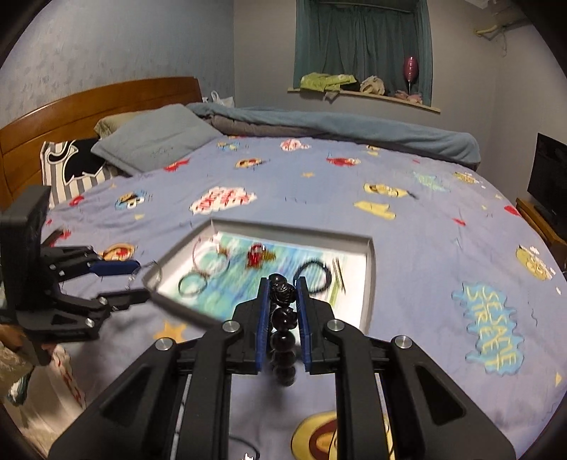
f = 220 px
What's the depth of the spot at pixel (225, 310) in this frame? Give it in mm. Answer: ~258 mm
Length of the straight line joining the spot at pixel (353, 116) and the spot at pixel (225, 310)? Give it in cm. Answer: ~119.0 cm
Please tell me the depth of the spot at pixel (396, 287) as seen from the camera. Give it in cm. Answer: ~26.6 cm
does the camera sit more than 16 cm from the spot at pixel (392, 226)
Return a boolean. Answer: True
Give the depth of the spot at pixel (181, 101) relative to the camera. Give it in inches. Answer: ~54.6 in
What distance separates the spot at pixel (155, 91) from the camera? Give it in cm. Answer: ~113.7 cm
